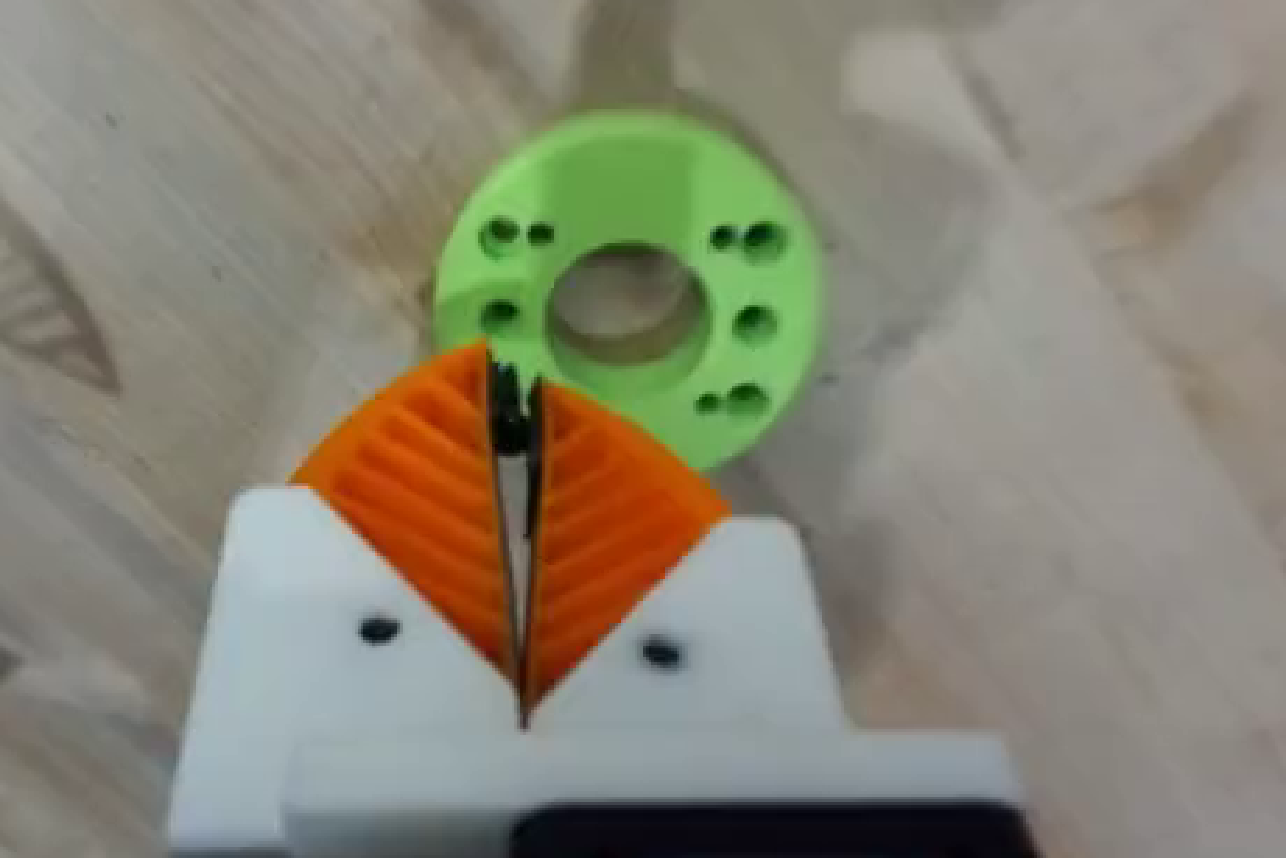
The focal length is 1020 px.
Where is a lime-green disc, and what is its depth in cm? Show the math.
Position in the image: (630, 180)
Endpoints: (477, 191), (815, 351)
Span in the image = √((815 - 477)² + (351 - 191)²) = 374 px
Physical span ≈ 8.5 cm
Distance = focal length · physical span / span in the image = 1020 · 8.5 / 374 = 23.2 cm
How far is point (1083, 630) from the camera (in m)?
0.28
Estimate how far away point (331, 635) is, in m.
0.14
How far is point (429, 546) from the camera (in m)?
0.16
